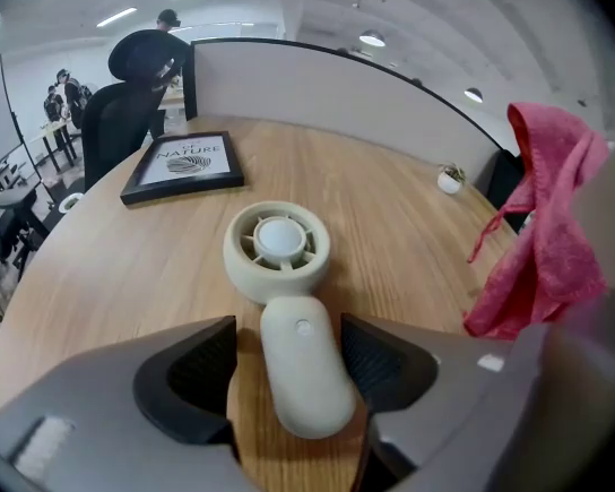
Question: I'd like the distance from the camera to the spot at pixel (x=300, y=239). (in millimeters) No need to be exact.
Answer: 102 mm

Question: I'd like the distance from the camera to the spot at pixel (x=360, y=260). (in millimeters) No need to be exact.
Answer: 169 mm

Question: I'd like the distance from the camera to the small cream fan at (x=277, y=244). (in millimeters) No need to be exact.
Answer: 98 mm

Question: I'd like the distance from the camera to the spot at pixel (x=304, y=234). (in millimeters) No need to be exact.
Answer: 104 mm

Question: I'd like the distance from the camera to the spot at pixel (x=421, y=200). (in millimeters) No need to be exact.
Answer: 305 mm

